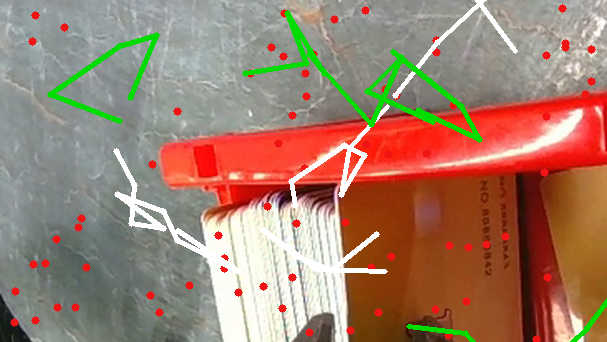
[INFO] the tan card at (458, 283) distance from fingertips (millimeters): 23
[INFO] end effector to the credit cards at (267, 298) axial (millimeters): 8
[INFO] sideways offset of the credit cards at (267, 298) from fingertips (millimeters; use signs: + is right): -24
